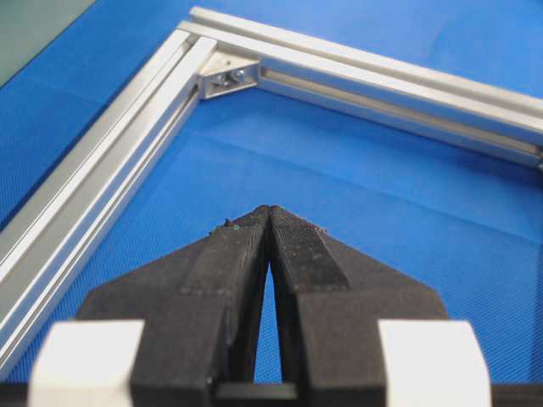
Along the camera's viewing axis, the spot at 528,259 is 27 centimetres out.
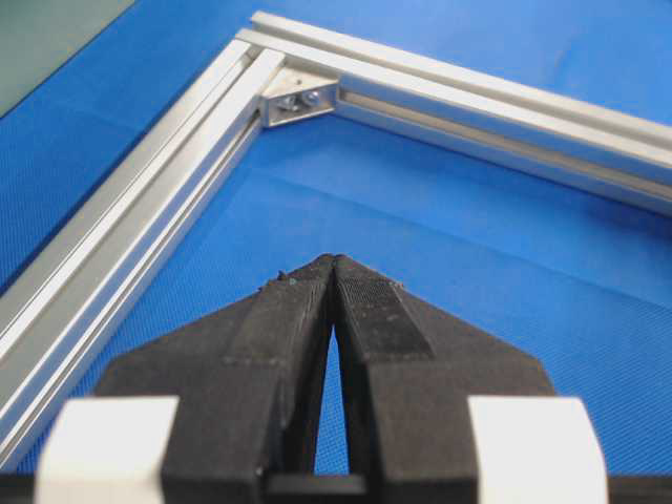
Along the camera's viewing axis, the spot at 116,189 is 27 centimetres out.
